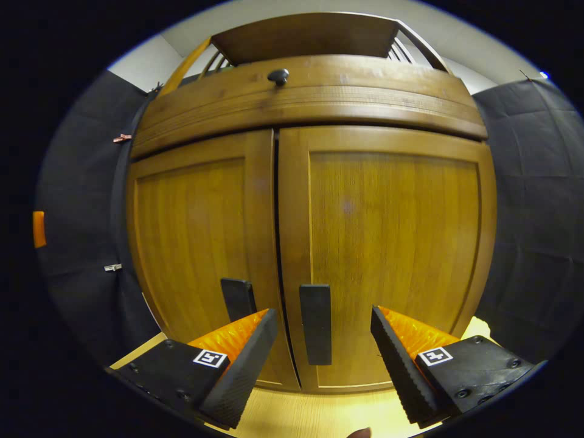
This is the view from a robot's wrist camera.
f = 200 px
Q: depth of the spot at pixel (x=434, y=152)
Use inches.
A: 6.2in
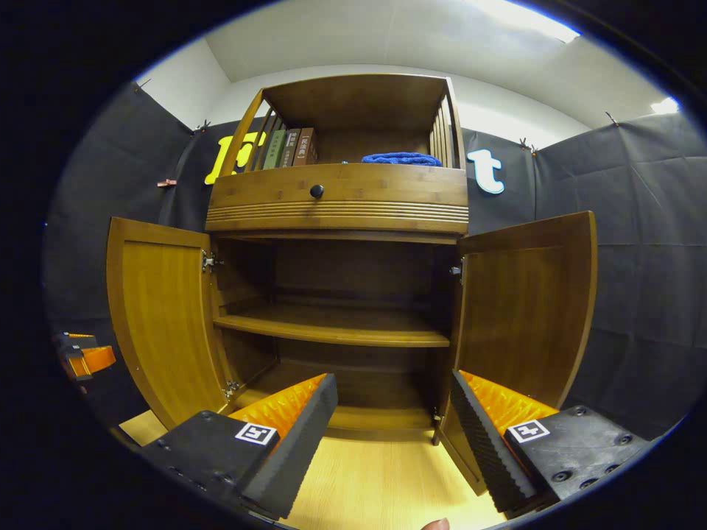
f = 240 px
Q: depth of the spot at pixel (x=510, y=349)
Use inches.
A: 9.1in
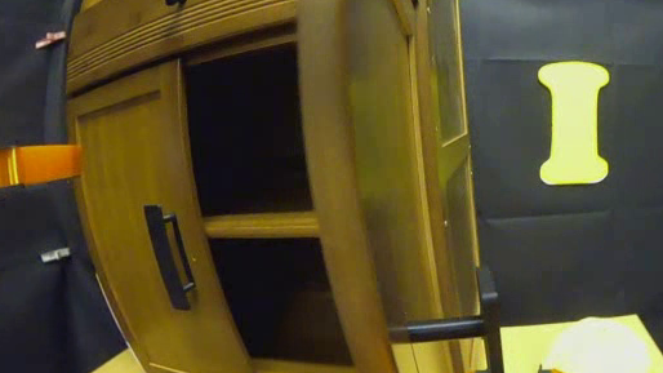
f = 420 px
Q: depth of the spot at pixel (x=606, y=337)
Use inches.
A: 18.8in
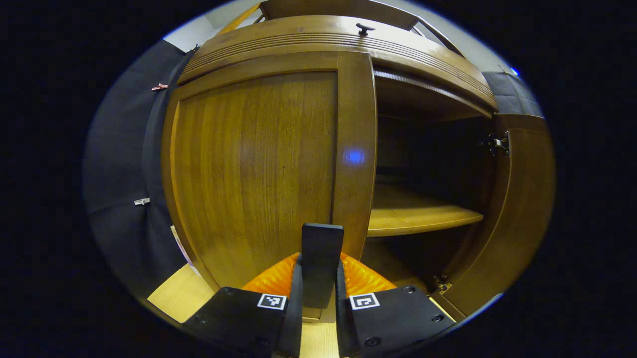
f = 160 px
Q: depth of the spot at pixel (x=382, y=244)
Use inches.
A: 22.1in
